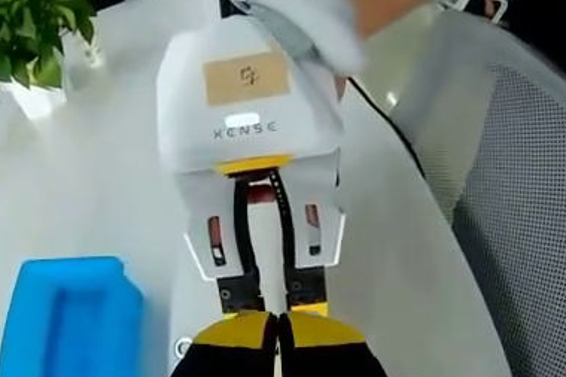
**Question:** Quick one: depth of the tan sticker at <247, 78>?
A) 58mm
B) 91mm
**Answer:** B

**Question:** Need to know how long the tan sticker at <247, 78> is before moving on.
A) 25mm
B) 12mm
**Answer:** A

**Question:** What distance is the blue container at <69, 358> from the camera at?
A) 194mm
B) 394mm
**Answer:** A

